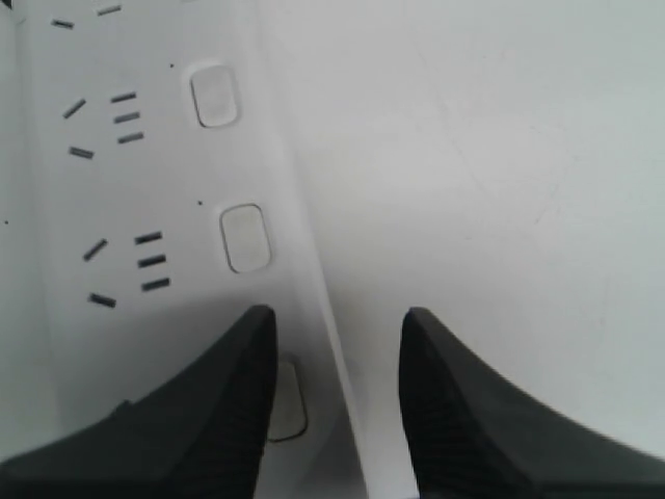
Point to a switch, then give the depth in meters.
(291, 400), 0.126 m
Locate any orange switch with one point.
I can't spot any orange switch.
Distance from pixel (421, 199) to pixel (276, 423), in meters? Tell me briefly.
Approximately 0.077 m.
